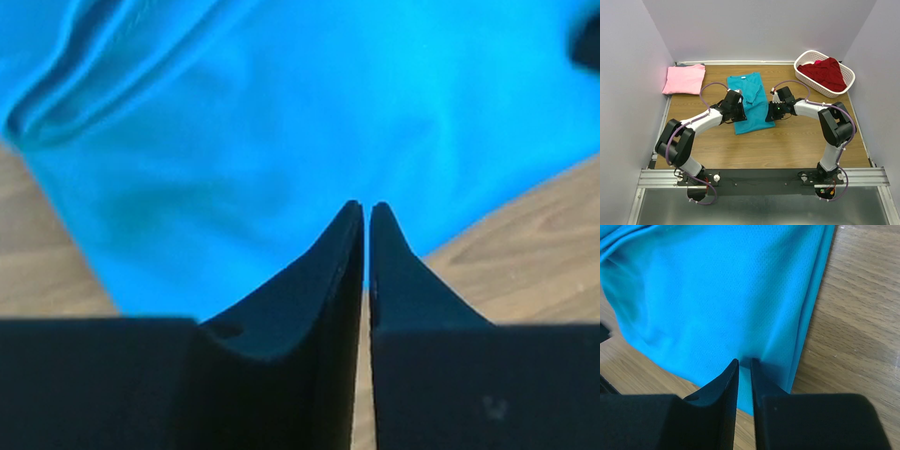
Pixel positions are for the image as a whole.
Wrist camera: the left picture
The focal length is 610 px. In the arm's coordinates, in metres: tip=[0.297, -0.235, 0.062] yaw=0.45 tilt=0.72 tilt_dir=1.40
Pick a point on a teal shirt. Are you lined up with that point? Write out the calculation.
Teal shirt: at (357, 24)
Going straight down, the gripper lands at: (295, 144)
Gap right in the picture ≈ 0.022 m
Gap up in the picture ≈ 0.036 m
Picture right, in the arm's axes = (cos(yaw), sin(yaw)) = (cos(0.45), sin(0.45)) = (0.900, 0.435)
Picture up, in the arm's axes = (-sin(yaw), cos(yaw)) = (-0.435, 0.900)
Move = gap right × picture right + gap up × picture up = 0.022 × (0.900, 0.435) + 0.036 × (-0.435, 0.900) = (0.004, 0.042) m
Goal = tip + move = (0.297, -0.235) + (0.004, 0.042) = (0.301, -0.193) m
Distance to move = √(0.004² + 0.042²) = 0.042 m
Lined up (within 0.02 m)? 0.042 ≥ 0.02, so no
